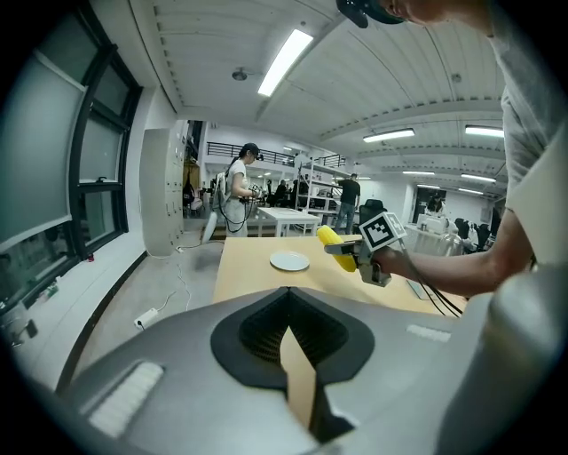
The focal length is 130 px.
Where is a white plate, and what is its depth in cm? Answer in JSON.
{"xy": [290, 260], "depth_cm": 49.9}
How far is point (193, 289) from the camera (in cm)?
113.1
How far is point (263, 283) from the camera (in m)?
0.361
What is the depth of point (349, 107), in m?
1.931
